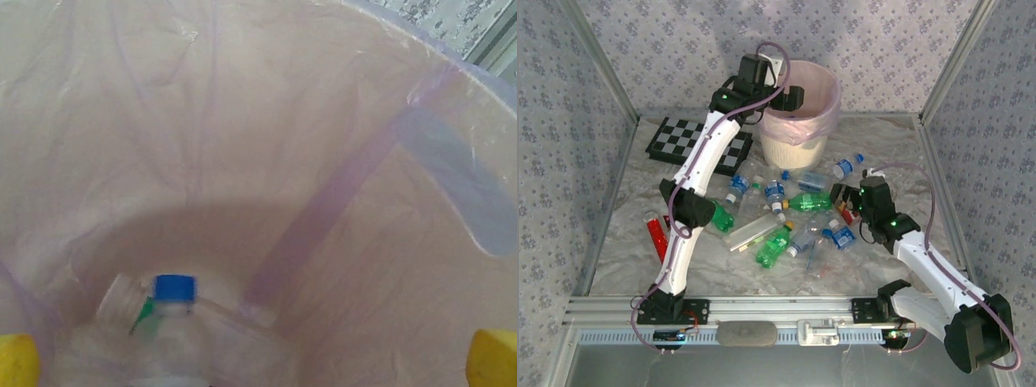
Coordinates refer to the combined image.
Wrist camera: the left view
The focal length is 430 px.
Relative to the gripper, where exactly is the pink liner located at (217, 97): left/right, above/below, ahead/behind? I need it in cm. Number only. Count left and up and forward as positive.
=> +1.9, +1.6, +18.1
